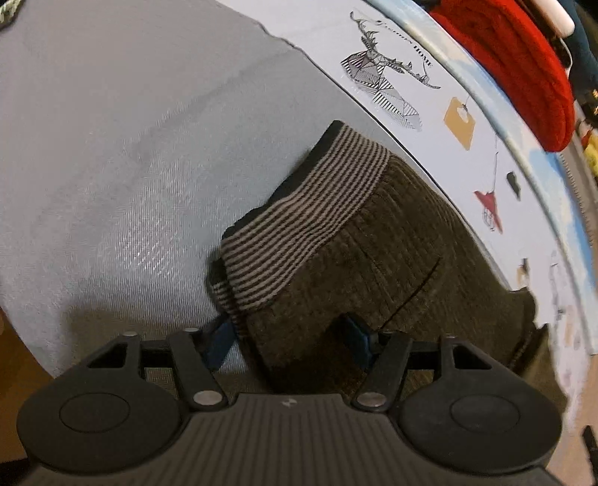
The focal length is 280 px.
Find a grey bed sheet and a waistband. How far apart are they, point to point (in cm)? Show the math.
Grey bed sheet: at (112, 150), depth ≈ 15.2 cm
Waistband: at (299, 213), depth ≈ 14.0 cm
Offset in the image plane ≈ 13.5 cm
Depth offset = 15.2 - 14.0 = 1.2 cm
Total distance = √(offset in the image plane² + depth offset²) = √(13.5² + 1.2²) = 13.6 cm
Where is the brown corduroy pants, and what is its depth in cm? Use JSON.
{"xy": [392, 243], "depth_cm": 16.3}
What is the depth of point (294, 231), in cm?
14.0
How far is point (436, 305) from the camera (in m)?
0.186
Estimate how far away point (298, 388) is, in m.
0.142
